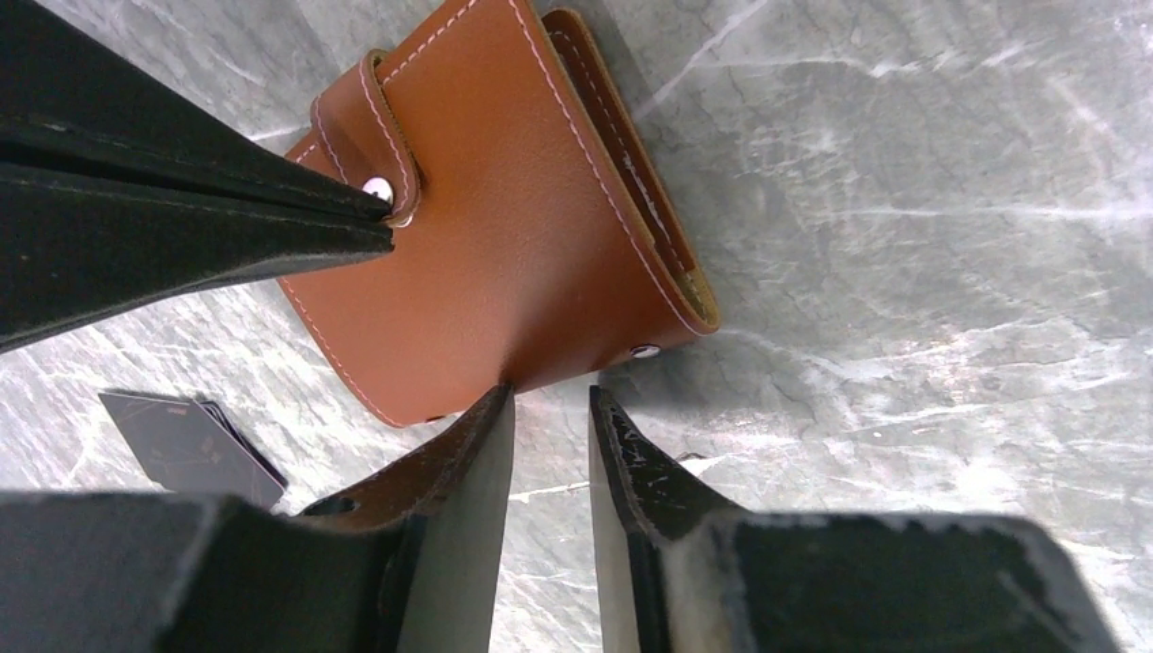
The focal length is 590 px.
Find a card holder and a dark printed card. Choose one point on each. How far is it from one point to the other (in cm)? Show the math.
Card holder: at (539, 285), depth ≈ 12.8 cm
Dark printed card: at (193, 452), depth ≈ 26.4 cm
Offset in the image plane ≈ 17.8 cm
Depth offset = 26.4 - 12.8 = 13.6 cm
Straight-line distance = √(offset in the image plane² + depth offset²) = √(17.8² + 13.6²) = 22.4 cm
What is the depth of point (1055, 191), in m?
0.094
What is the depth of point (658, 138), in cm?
11.7
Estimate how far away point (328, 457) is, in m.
0.224
